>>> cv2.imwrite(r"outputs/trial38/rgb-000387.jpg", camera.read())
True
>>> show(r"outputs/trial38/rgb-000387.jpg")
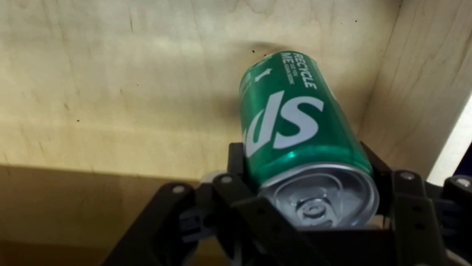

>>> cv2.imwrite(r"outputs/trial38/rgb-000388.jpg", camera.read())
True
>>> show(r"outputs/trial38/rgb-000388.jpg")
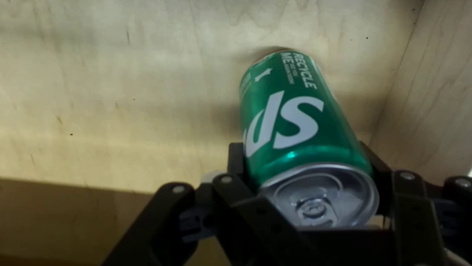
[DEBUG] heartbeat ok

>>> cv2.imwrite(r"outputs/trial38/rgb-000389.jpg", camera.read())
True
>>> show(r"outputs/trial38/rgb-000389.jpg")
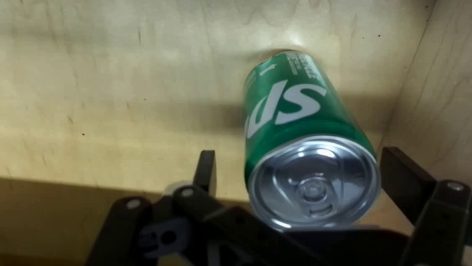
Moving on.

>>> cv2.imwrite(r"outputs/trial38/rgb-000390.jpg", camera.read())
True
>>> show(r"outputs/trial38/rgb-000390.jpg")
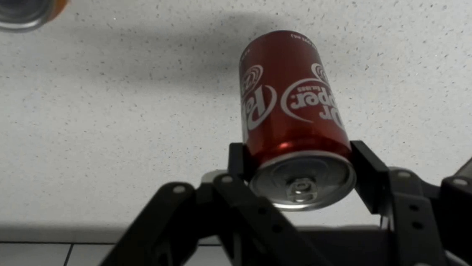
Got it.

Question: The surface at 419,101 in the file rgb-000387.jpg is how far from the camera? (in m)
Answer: 0.175m.

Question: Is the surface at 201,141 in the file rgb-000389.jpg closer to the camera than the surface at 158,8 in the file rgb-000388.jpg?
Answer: Nope.

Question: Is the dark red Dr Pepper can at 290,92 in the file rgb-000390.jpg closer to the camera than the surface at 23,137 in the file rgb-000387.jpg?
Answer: Yep.

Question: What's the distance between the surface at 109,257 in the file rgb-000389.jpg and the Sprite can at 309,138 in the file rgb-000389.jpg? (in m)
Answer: 0.076m.

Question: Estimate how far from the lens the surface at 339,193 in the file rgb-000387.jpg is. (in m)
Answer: 0.131m.

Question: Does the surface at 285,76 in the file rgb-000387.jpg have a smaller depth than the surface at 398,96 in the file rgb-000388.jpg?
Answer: Yep.

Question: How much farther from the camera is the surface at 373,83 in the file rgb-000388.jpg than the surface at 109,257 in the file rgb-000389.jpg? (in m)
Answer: 0.126m.

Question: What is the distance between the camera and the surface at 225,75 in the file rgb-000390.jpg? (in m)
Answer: 0.291m.

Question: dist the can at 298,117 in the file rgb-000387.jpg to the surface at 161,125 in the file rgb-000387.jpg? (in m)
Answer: 0.145m.

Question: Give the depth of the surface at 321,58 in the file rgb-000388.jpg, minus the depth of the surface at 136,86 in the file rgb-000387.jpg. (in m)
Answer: -0.033m.

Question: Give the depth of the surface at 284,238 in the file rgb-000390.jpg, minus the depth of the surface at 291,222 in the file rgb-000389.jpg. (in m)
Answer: -0.055m.

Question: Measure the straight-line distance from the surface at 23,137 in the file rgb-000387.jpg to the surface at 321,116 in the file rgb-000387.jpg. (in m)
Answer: 0.252m.

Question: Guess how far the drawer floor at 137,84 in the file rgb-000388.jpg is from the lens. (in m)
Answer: 0.217m.

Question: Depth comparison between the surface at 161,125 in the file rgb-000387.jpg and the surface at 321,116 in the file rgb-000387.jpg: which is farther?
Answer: The surface at 161,125 in the file rgb-000387.jpg.

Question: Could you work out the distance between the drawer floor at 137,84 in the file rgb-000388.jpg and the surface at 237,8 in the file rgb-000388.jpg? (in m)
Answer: 0.088m.

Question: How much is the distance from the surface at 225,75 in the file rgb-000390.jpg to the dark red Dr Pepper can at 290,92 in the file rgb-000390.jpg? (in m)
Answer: 0.141m.

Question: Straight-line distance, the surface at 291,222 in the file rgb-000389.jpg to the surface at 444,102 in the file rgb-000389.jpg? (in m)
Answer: 0.111m.

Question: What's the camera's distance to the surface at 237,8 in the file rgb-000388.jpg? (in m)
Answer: 0.188m.

